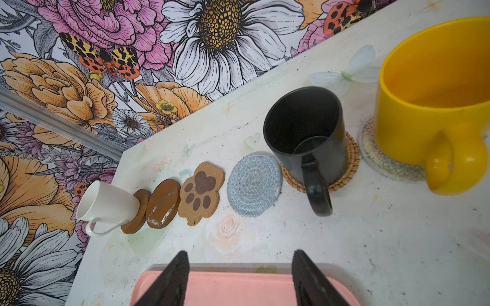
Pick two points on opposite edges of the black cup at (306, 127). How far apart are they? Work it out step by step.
Physical size ≈ 12.0 cm
Opposite edges: (284, 95), (341, 176)
Size in pixels = √((341 - 284)² + (176 - 95)²) = 99 px
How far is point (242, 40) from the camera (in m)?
0.379
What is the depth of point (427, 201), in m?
0.178
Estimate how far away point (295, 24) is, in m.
0.355
